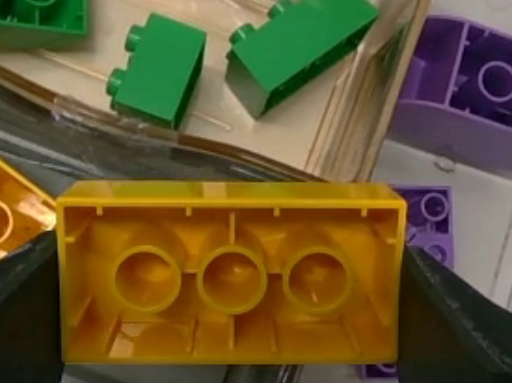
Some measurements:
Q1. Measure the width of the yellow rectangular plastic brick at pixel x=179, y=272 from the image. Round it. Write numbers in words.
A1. three centimetres

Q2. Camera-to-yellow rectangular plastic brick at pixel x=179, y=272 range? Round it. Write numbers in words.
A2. thirteen centimetres

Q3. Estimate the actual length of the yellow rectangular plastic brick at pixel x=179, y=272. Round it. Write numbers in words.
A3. six centimetres

